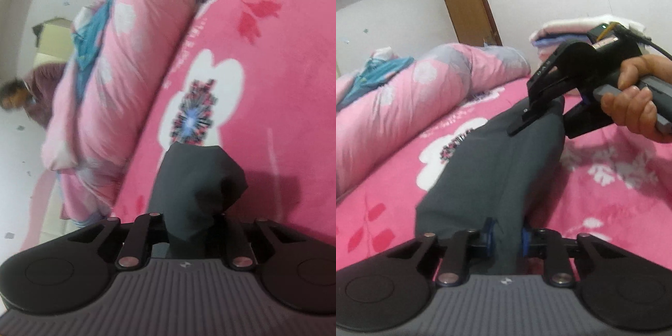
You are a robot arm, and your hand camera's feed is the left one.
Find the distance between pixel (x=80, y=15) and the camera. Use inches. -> 20.0
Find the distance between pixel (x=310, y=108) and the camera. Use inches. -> 4.3
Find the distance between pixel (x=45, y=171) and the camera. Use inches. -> 59.3
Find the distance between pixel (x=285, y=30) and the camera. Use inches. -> 5.4
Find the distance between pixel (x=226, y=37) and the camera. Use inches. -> 9.7
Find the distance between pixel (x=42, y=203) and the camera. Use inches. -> 51.6
